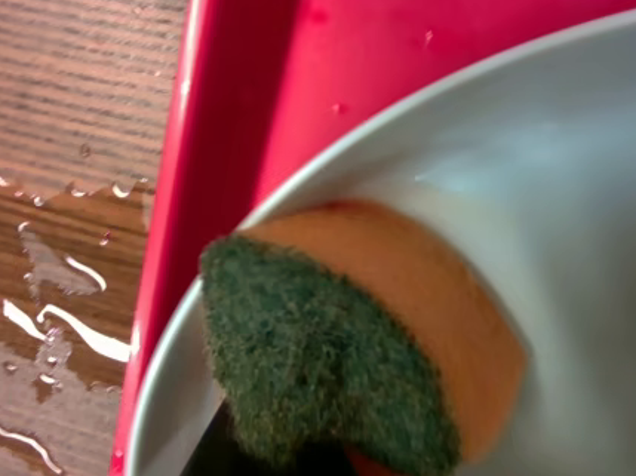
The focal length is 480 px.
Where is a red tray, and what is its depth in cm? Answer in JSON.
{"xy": [310, 49], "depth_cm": 8.8}
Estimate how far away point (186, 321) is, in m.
0.086
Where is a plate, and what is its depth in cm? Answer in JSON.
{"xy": [564, 156], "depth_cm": 7.9}
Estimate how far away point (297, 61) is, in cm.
8.9
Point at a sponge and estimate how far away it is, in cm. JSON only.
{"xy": [363, 346], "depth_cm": 7.2}
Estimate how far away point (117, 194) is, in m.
0.105
